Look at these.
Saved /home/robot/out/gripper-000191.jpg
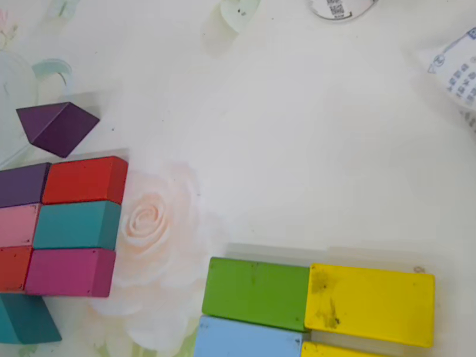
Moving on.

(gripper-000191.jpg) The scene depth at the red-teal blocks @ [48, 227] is 27.9 centimeters.
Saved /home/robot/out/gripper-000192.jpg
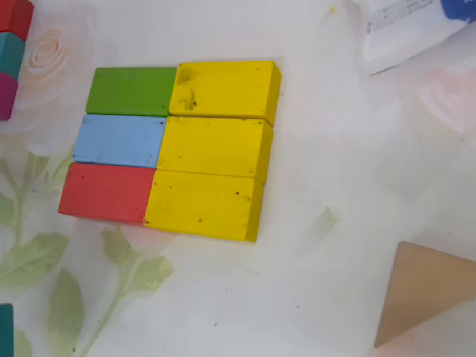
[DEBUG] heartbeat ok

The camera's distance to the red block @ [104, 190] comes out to 22.8 centimeters.
